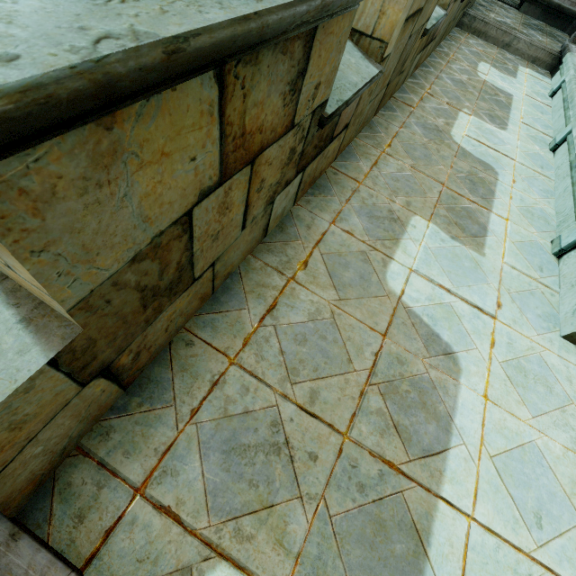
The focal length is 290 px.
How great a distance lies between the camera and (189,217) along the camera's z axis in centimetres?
142

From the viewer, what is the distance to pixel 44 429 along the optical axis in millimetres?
1322

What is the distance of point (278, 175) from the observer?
87.2 inches

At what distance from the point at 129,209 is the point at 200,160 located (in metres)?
0.39

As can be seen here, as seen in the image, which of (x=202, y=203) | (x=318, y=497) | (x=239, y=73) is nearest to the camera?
(x=239, y=73)

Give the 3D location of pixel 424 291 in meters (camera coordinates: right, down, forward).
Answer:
(1.41, 0.03, 2.97)

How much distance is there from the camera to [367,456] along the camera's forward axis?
2027 millimetres

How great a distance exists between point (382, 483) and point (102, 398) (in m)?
1.88

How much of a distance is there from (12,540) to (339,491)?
169 cm

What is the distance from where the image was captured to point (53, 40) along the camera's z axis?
61 cm

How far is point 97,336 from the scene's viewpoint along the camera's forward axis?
4.23 ft

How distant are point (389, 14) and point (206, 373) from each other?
3734 mm

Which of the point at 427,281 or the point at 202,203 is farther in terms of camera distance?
the point at 427,281

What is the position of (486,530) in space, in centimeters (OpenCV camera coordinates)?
(135, 165, 196)

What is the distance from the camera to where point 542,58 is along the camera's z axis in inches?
336

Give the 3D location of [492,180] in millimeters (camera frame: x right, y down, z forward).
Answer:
(3171, -1666, 4461)

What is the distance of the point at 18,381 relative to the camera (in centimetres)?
104

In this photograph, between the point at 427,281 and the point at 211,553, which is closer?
the point at 211,553

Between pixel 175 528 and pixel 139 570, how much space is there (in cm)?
22

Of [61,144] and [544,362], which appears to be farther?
[544,362]

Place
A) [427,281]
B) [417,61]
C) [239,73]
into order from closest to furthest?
[239,73], [427,281], [417,61]

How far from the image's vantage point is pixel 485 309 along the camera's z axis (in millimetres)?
2992

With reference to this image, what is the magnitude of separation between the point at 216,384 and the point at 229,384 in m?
0.09
